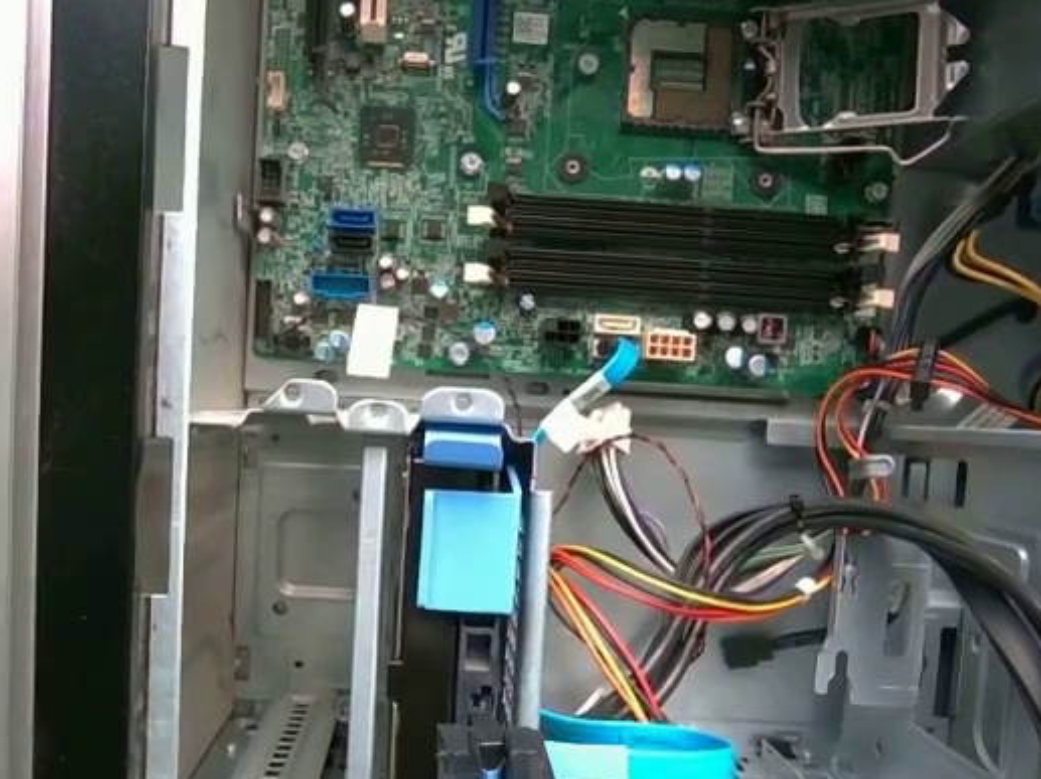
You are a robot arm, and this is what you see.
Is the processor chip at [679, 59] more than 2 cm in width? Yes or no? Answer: Yes.
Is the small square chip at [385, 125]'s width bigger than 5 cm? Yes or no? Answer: No.
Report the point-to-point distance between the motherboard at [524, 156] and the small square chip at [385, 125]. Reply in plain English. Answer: Around 5.4 cm.
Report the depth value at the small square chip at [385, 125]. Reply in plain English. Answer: 30.4 cm, roughly.
